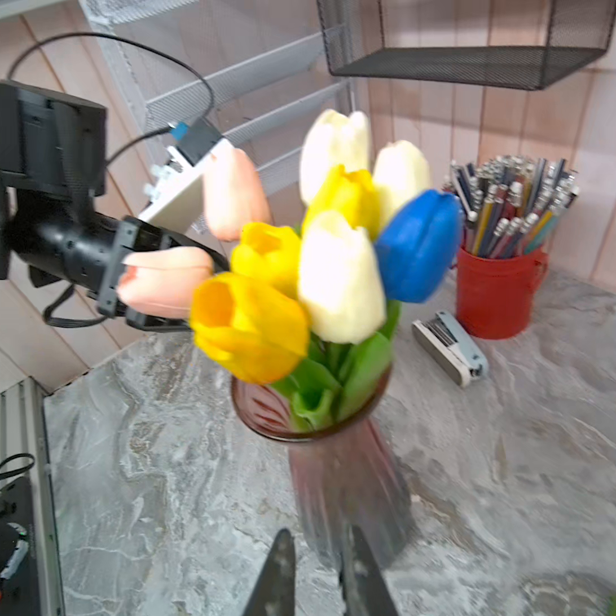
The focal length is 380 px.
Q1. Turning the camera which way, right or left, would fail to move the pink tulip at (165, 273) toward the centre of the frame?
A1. Right.

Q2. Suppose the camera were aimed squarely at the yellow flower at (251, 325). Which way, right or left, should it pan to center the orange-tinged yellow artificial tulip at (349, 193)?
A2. Right.

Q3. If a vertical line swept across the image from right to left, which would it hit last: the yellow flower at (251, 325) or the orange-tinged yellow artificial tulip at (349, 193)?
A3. The yellow flower.

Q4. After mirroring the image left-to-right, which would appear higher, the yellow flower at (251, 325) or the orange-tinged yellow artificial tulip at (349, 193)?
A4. The orange-tinged yellow artificial tulip.

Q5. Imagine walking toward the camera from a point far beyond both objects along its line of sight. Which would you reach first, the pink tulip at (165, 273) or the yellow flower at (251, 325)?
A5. The pink tulip.

